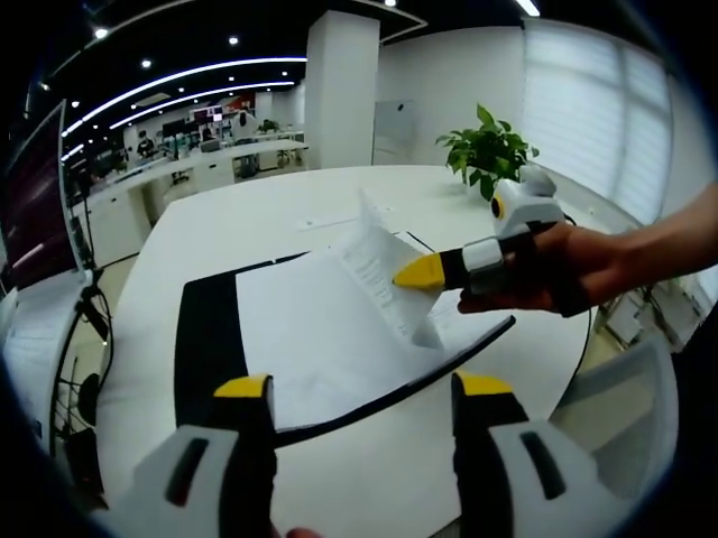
The camera is separated from the folder located at (208, 336) by 0.270 m.
In camera coordinates, the spot at (330, 258) has a depth of 0.425 m.
The folder located at (208, 336) and the spot at (361, 271) sit about 0.265 m from each other.
The photo places the spot at (432, 103) at a depth of 2.404 m.
The distance from the camera to the spot at (211, 434) is 0.046 m.
